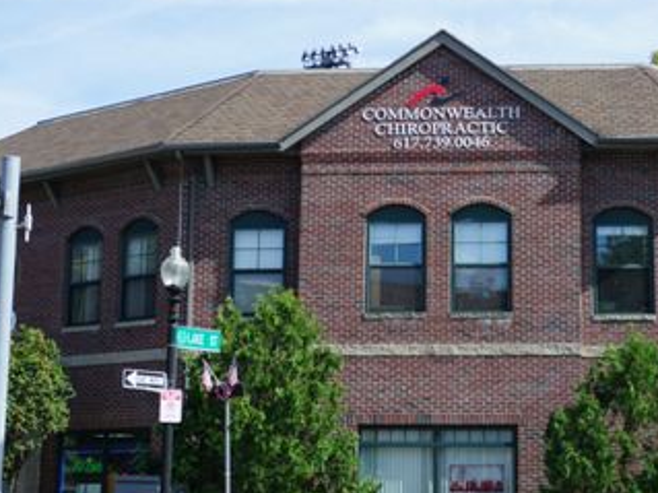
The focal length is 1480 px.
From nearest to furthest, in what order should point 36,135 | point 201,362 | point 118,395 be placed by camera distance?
point 201,362
point 118,395
point 36,135

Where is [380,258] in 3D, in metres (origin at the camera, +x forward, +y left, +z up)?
(27.01, -0.94, -0.23)

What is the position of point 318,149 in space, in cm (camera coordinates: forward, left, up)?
(2721, 19, 177)

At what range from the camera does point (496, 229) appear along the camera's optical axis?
87.7 ft

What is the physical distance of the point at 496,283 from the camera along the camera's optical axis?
1048 inches

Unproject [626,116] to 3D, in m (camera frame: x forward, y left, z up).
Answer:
(27.13, -5.49, 2.40)

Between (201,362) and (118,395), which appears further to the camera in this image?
(118,395)

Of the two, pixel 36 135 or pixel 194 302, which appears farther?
pixel 36 135

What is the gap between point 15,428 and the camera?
27.0 metres

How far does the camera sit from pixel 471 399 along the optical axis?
26.2 metres

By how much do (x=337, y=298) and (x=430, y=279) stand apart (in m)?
1.70

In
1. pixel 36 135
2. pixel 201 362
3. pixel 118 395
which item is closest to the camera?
pixel 201 362

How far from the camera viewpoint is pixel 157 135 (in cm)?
2938

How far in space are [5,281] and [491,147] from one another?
8.93m

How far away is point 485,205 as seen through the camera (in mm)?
26683

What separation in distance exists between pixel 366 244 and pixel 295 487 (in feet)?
16.8

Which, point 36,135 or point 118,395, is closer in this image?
point 118,395

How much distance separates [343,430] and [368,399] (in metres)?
0.87

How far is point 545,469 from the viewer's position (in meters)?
24.7

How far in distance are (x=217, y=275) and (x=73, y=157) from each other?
15.9 ft

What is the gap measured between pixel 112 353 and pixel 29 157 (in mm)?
5851

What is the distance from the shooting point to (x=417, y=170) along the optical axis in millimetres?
26874

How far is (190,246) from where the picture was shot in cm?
2786
